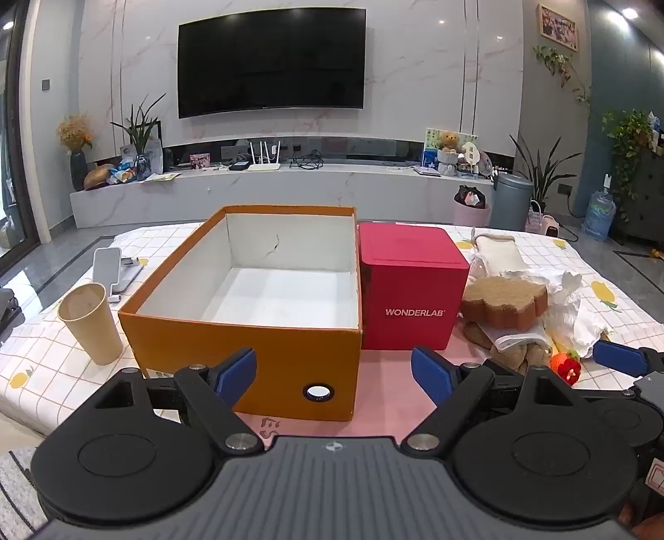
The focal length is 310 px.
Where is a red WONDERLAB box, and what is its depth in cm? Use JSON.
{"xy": [413, 271], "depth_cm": 29.3}
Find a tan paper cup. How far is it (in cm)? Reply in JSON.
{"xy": [93, 319], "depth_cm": 26.7}
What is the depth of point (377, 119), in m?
1.743
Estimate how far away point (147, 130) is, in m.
1.591
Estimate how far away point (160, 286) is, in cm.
29.7
